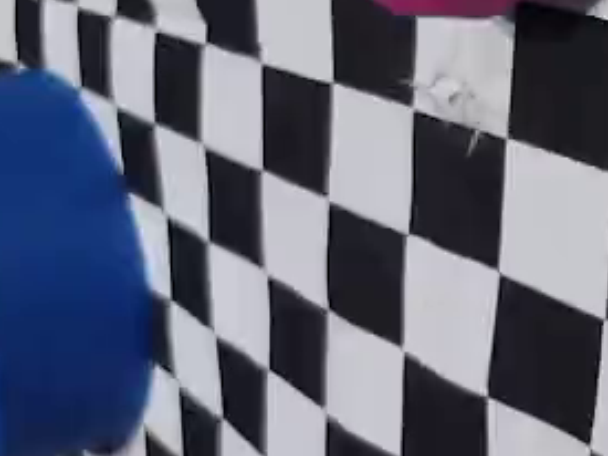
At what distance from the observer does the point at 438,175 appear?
179 mm

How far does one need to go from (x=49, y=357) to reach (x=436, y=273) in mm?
110

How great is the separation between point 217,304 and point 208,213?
1.9 cm

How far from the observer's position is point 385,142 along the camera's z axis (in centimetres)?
18.7

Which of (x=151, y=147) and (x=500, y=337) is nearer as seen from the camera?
(x=500, y=337)

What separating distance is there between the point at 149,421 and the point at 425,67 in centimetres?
14.3

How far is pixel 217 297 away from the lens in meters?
0.24

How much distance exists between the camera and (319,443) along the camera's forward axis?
0.22 meters

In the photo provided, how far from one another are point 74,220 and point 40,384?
3.7cm

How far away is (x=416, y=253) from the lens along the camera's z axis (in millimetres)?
187

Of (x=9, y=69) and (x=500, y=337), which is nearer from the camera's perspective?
(x=500, y=337)

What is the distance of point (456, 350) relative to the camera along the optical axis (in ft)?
0.60

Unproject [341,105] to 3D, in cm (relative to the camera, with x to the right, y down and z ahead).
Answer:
(0.6, -2.0, 19.4)

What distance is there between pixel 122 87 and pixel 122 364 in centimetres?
6.3

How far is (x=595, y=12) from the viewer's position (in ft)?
0.48

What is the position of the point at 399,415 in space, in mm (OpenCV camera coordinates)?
(16, 31, 199)

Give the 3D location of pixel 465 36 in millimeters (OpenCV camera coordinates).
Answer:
(22, -27, 167)

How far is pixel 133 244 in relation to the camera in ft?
0.88

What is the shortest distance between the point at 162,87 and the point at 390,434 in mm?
87

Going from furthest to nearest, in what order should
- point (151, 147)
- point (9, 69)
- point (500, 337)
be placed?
point (9, 69) → point (151, 147) → point (500, 337)

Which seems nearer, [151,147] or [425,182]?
[425,182]

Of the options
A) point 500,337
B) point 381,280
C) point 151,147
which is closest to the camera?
point 500,337

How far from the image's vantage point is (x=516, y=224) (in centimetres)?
16.8
